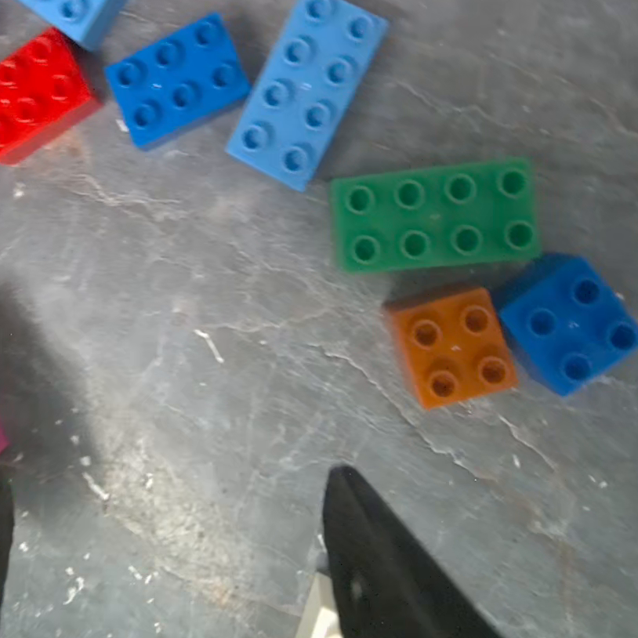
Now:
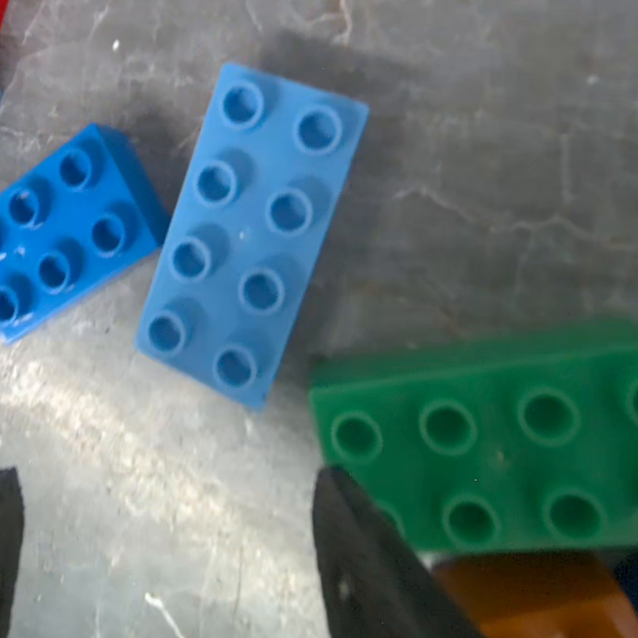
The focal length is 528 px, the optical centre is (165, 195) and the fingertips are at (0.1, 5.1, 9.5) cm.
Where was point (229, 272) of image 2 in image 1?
[296, 105]
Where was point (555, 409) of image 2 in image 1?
[464, 185]
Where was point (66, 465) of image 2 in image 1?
[149, 245]
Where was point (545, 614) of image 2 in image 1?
[446, 297]
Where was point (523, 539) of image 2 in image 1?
[440, 253]
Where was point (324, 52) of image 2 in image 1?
out of view
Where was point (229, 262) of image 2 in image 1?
[296, 100]
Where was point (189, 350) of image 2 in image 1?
[267, 149]
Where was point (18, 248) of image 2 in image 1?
[155, 82]
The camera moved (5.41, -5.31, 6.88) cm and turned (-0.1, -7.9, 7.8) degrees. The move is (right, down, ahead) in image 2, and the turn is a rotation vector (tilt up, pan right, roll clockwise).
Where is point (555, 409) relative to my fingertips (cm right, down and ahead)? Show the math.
Match in image 1: (464, 185)
Lens distortion: small
Without the rotation = (464, 185) rotated by (0.1, 7.9, -7.8) degrees = (564, 133)
Parallax in y = 133 - 409 = -276 px
Pixels from centre = 133 - 195 = -62 px
Depth = (focal length × move down - pixels from centre × move ahead) / parallax = (528 × (-5.31) - (-62) × 6.88) / (-276) = (-2803.68 - (-426.56)) / (-276) = -2377.12 / (-276) = 8.6 cm
Right of the camera ≈ 6.4 cm
Down from the camera ≈ 3.3 cm
Offset = (right, down, depth) - fingertips = (6.4, 3.3, 8.6) - (0.1, 5.1, 9.5) = (6.3, -1.8, -0.9) cm
Is that point where the fingertips would close? no
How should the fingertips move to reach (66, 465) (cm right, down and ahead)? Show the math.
Match in image 1: (149, 245)
Lens distortion: small
Without the rotation = (149, 245) rotated by (0.1, 7.9, -7.8) degrees = (229, 241)
Parallax in y = 241 - 465 = -224 px
Pixels from centre = 241 - 195 = 46 px
Depth = (focal length × move down - pixels from centre × move ahead) / parallax = (528 × (-5.31) - 46 × 6.88) / (-224) = (-2803.68 - 316.48) / (-224) = -3120.16 / (-224) = 13.9 cm
Right of the camera ≈ -2.6 cm
Down from the camera ≈ 6.6 cm
Offset = (right, down, depth) - fingertips = (-2.6, 6.6, 13.9) - (0.1, 5.1, 9.5) = (-2.7, 1.5, 4.4) cm
Is that point where the fingertips would close? no
